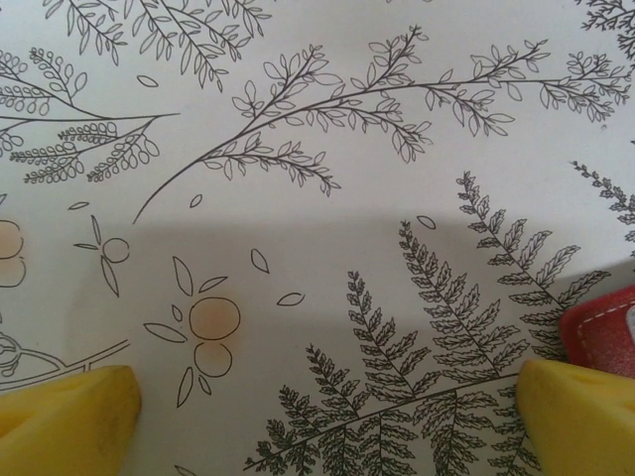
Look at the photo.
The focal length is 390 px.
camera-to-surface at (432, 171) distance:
0.098 metres
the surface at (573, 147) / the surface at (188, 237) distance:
0.101 metres
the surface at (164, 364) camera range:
0.096 metres
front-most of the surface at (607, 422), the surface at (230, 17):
the surface at (607, 422)
